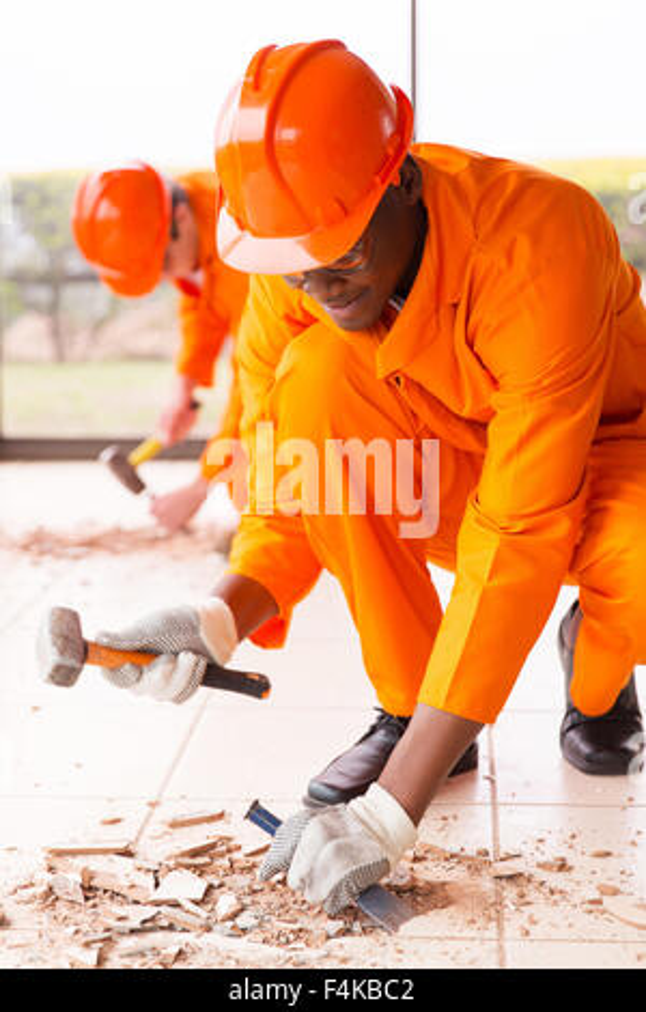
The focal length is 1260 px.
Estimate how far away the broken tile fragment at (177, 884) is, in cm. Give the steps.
Edges: (159, 884), (208, 888)
Real size ≈ 7.2 cm
Apparent size = √((208 − 159)² + (888 − 884)²) = 49 px
Depth = focal length × real size ÷ apparent size = 1260 × 7.2 ÷ 49 = 185.1 cm
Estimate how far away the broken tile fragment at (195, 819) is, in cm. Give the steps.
Edges: (166, 825), (225, 815)
Real size ≈ 9.8 cm
Apparent size = √((225 − 166)² + (825 − 815)²) = 60 px
Depth = focal length × real size ÷ apparent size = 1260 × 9.8 ÷ 60 = 205.8 cm
